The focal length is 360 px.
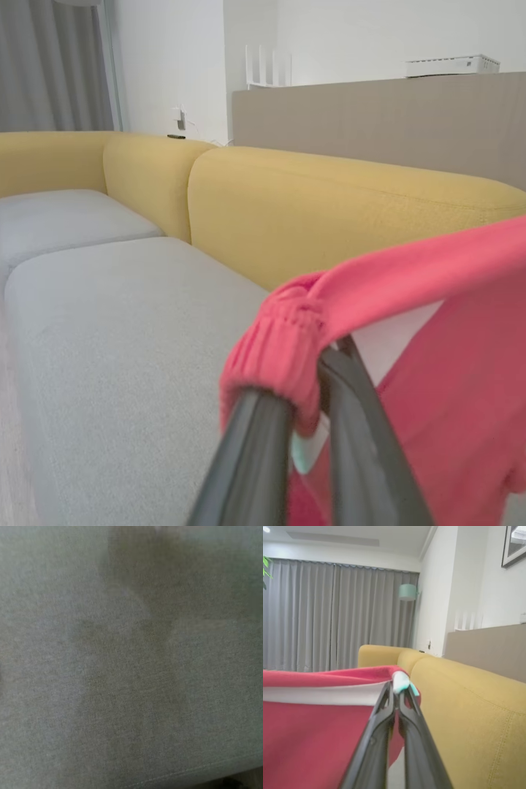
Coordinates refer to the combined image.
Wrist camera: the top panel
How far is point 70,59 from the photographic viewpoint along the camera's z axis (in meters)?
2.856

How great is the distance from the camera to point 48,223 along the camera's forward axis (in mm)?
1514

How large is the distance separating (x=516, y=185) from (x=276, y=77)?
3.922 feet

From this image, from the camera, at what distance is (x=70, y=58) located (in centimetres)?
284.9

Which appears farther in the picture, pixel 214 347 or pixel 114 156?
pixel 114 156

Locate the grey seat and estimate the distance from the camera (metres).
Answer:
(133,329), 0.746 metres

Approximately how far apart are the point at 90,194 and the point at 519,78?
2.055 meters

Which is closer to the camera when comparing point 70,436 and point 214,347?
point 70,436

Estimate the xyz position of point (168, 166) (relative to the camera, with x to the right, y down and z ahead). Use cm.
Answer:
(-36.9, -38.0, 148.4)

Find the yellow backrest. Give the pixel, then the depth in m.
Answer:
(315, 204), 0.833 m

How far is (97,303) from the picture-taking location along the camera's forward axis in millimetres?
854

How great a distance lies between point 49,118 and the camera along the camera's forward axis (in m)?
2.892

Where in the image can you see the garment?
(483, 343)

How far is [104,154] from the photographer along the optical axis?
2.260 meters

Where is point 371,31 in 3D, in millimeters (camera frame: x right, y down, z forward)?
(373, -805, 1218)

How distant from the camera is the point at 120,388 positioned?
589 millimetres

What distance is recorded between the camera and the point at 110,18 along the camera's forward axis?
8.638ft

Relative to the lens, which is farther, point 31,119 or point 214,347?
point 31,119

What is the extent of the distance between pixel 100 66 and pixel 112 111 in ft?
1.093

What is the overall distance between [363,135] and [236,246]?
51.5 centimetres
